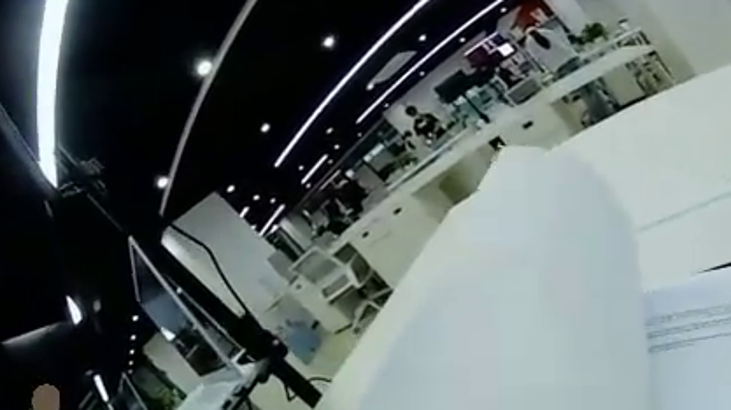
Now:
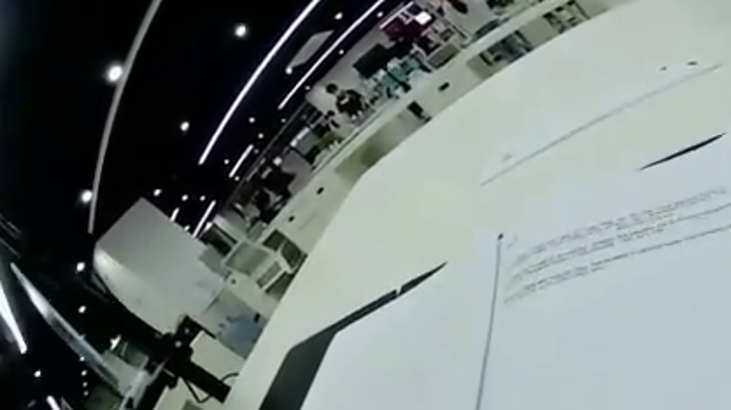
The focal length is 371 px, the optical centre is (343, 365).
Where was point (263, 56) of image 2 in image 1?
[347, 70]
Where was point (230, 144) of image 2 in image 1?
[306, 151]
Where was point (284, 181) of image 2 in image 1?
[358, 195]
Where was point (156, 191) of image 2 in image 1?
[230, 187]
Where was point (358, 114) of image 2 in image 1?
[434, 138]
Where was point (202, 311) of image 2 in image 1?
[264, 310]
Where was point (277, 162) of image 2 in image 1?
[350, 174]
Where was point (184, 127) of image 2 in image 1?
[265, 128]
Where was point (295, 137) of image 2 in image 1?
[369, 152]
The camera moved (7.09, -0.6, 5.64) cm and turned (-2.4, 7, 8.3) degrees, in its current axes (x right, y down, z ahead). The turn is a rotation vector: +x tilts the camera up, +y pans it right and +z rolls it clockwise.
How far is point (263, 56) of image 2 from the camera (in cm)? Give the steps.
Match in image 1: (347, 70)
Lens distortion: too large to triangulate
Depth by eye ≈ 360.2 cm
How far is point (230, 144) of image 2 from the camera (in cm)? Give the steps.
Match in image 1: (306, 151)
Lens distortion: too large to triangulate
Depth by eye ≈ 474.5 cm
